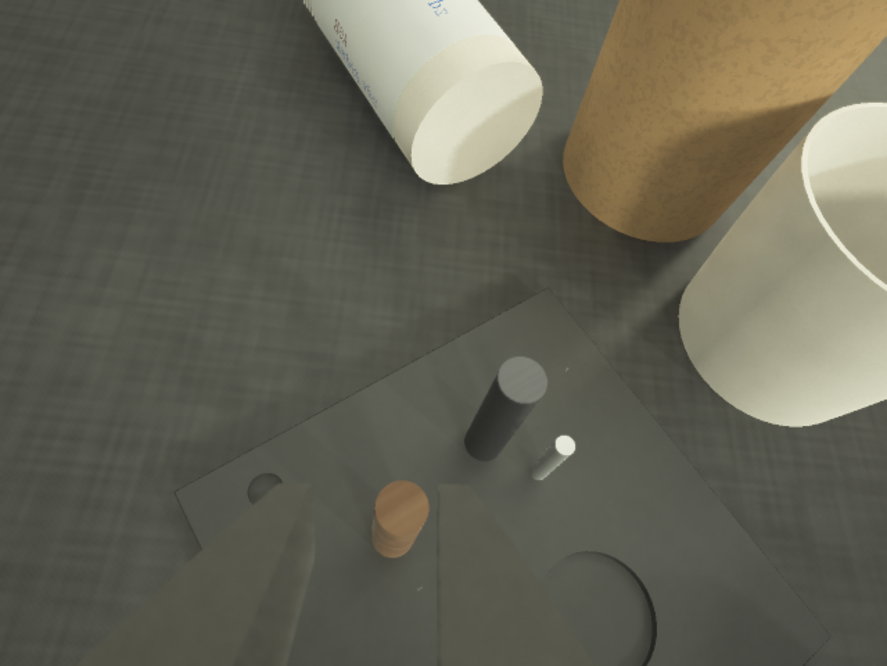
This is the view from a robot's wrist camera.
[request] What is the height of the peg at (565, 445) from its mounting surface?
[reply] around 28 millimetres
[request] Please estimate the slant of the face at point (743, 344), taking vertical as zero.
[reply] around 4 degrees
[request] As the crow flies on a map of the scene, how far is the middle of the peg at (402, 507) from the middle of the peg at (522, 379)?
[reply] around 40 millimetres
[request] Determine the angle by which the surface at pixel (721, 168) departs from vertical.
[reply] around 2 degrees
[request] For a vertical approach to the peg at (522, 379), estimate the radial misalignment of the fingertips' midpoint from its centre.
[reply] around 51 millimetres
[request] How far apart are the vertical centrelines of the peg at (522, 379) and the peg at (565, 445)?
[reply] around 20 millimetres
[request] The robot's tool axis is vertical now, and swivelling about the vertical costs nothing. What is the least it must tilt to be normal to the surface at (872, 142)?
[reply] around 88 degrees
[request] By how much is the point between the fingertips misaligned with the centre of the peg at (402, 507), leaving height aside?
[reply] around 10 millimetres
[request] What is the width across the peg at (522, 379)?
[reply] around 12 millimetres
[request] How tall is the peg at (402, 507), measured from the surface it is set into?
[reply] around 40 millimetres
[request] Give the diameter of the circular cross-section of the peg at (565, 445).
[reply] around 6 millimetres
